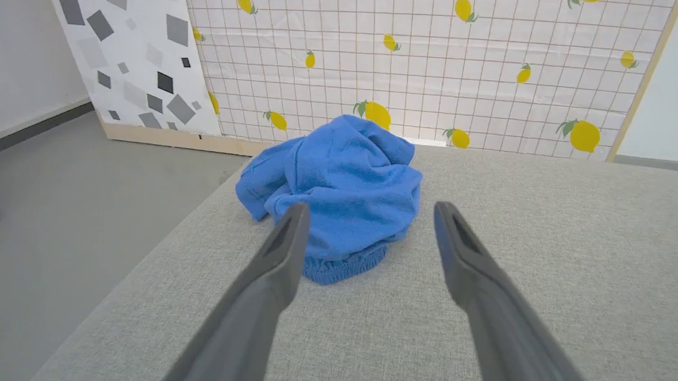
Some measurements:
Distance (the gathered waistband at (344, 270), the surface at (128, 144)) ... 144.2 centimetres
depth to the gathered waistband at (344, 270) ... 26.0 centimetres
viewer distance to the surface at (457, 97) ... 88.1 centimetres
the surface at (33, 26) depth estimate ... 132.5 centimetres
